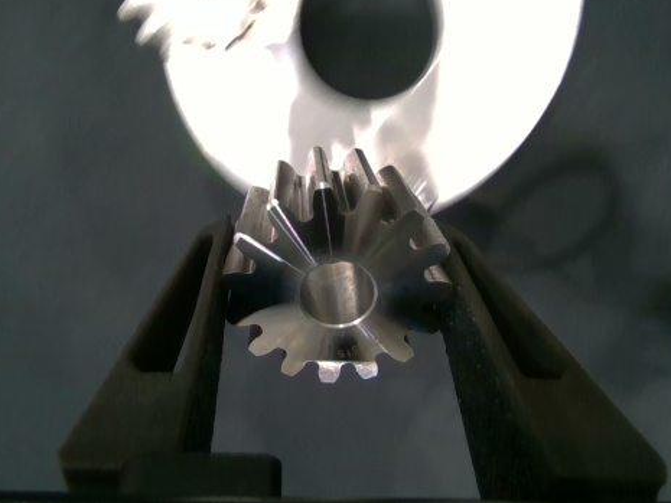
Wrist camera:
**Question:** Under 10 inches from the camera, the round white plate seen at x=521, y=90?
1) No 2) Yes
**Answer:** 2) Yes

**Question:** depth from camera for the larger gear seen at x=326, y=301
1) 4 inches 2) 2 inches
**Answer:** 1) 4 inches

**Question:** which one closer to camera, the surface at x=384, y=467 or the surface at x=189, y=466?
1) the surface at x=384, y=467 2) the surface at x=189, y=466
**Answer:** 2) the surface at x=189, y=466

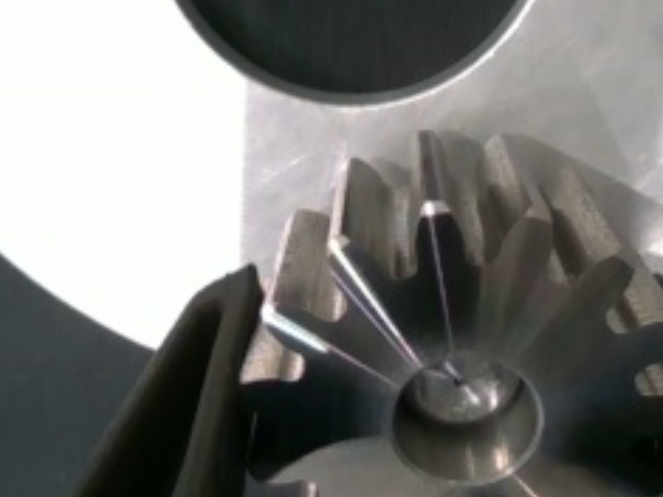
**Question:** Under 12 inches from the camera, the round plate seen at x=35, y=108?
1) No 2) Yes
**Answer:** 2) Yes

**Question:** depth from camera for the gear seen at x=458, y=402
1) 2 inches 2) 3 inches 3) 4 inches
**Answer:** 3) 4 inches

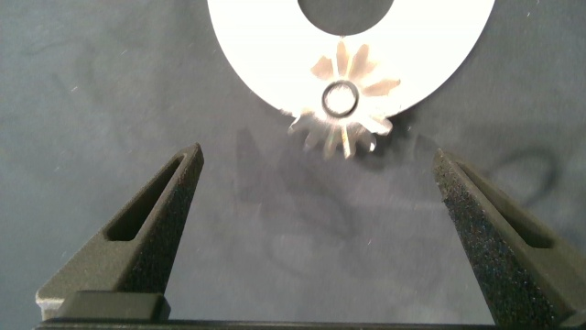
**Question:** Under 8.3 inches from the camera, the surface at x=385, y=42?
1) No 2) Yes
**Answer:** 2) Yes

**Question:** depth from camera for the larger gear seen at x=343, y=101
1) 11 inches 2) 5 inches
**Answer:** 2) 5 inches

